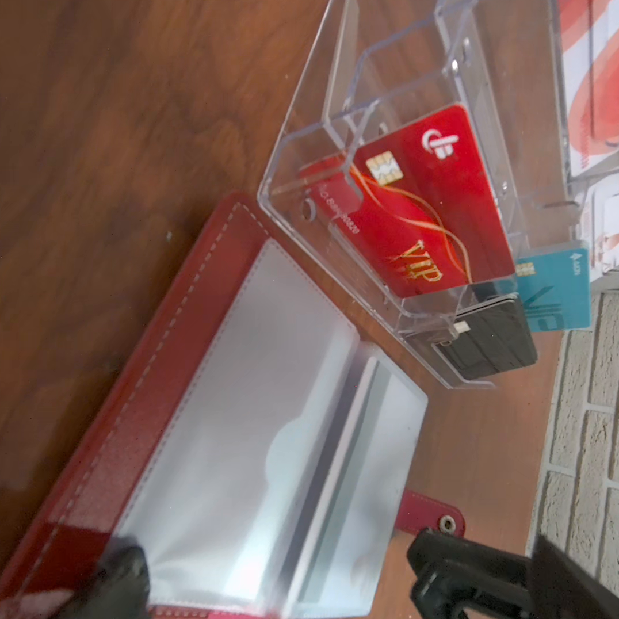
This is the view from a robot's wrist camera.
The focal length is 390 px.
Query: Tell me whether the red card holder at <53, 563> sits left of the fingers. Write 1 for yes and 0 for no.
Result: 1
